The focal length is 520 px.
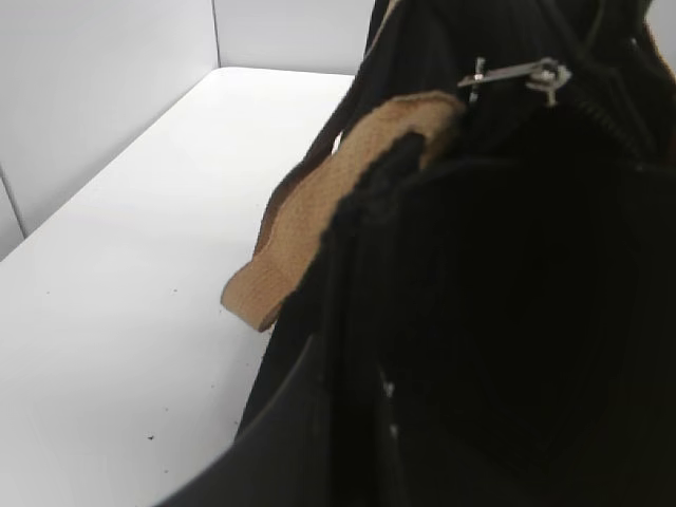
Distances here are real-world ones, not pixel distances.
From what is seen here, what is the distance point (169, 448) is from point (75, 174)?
0.275 m

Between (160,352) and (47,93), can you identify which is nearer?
(160,352)

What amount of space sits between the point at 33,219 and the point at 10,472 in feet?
0.701

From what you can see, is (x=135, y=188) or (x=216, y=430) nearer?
(x=216, y=430)

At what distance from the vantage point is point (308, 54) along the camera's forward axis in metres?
0.656

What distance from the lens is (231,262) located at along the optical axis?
0.356 m

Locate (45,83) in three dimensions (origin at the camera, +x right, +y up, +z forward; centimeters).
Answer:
(-21.3, 11.1, 38.3)

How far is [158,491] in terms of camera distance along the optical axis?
0.737 ft

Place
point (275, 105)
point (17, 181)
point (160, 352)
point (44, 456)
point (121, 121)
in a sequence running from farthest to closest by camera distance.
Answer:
point (275, 105)
point (121, 121)
point (17, 181)
point (160, 352)
point (44, 456)

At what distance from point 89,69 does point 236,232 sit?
0.623 feet

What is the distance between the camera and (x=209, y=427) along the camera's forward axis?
25.0 centimetres

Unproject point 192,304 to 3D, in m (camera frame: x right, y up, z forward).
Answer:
(-0.089, -0.042, 0.320)

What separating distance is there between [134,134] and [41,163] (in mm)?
126

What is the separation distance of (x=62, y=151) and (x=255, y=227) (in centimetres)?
16.5

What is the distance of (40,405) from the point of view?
10.23 inches

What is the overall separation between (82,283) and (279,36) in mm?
429

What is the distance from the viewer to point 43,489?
22.4cm

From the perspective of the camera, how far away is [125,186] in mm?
437

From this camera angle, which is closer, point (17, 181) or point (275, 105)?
point (17, 181)

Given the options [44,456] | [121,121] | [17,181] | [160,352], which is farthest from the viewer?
[121,121]

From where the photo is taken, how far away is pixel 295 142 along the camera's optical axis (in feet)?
1.672

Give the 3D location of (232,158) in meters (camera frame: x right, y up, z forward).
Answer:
(-0.097, 0.071, 0.480)

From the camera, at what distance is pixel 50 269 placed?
0.347 meters
